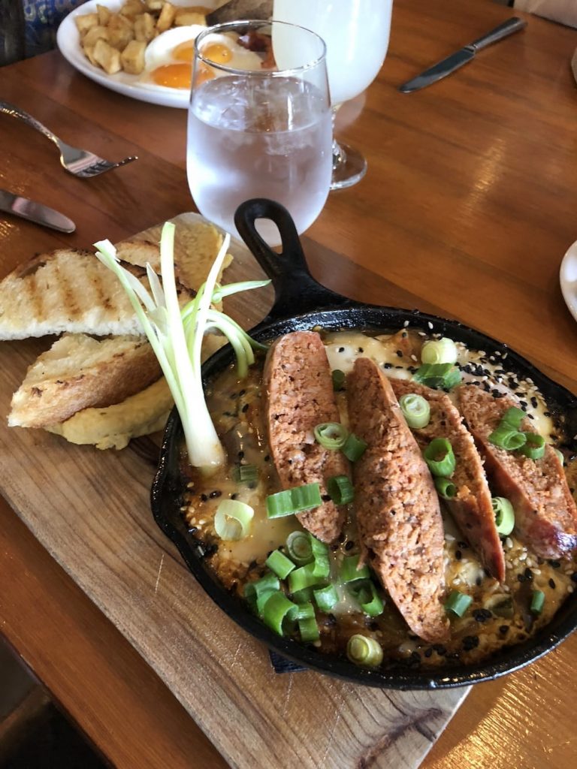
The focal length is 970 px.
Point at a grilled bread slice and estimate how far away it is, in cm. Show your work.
Position in the image: (82, 378)
Edge pixels: (12, 405), (151, 351)
Apparent size = √((151 - 12)² + (405 - 351)²) = 149 px
True size ≈ 7.0 cm
Depth = focal length · true size / apparent size = 970 · 7.0 / 149 = 45.6 cm
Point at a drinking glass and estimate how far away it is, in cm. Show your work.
Position in the image: (259, 122)
Edge pixels: (258, 21), (268, 244)
Apparent size = √((268 - 258)² + (244 - 21)²) = 223 px
True size ≈ 11.6 cm
Depth = focal length · true size / apparent size = 970 · 11.6 / 223 = 50.5 cm
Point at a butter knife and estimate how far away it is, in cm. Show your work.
Position in the image: (461, 56)
Edge pixels: (402, 91), (523, 19)
Apparent size = √((523 - 402)² + (91 - 19)²) = 141 px
True size ≈ 10.7 cm
Depth = focal length · true size / apparent size = 970 · 10.7 / 141 = 73.6 cm
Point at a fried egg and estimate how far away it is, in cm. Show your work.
Position in the image: (181, 57)
Edge pixels: (146, 61), (256, 54)
Apparent size = √((256 - 146)² + (61 - 54)²) = 110 px
True size ≈ 7.7 cm
Depth = focal length · true size / apparent size = 970 · 7.7 / 110 = 67.9 cm
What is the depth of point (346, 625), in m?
0.38
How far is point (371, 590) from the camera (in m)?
0.38
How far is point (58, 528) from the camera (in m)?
0.43
